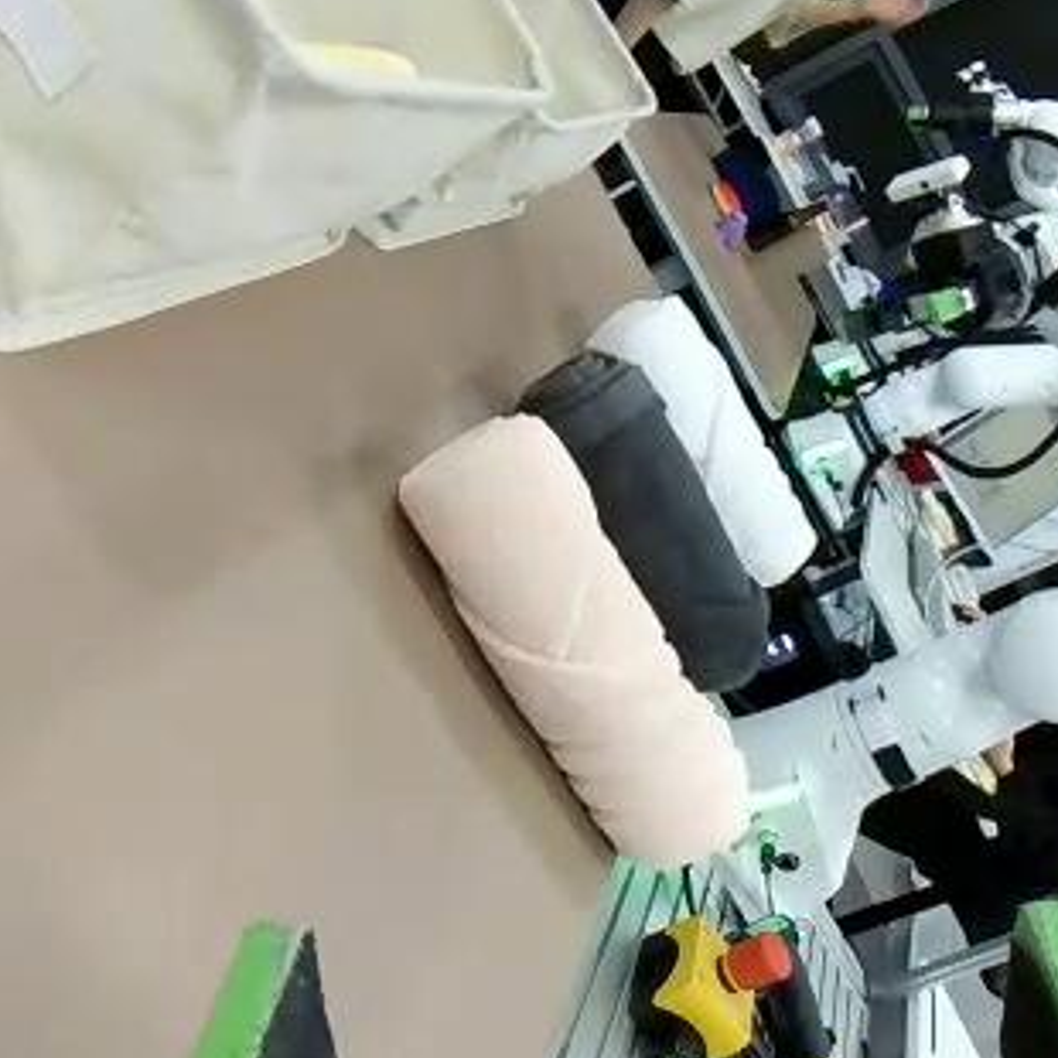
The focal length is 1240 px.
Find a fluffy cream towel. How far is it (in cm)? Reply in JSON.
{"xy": [564, 626], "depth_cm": 51.9}
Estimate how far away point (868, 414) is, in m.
2.129
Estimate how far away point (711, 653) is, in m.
0.702
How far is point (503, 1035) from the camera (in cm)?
43.1
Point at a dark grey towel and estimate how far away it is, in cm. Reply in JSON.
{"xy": [595, 397], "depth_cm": 65.8}
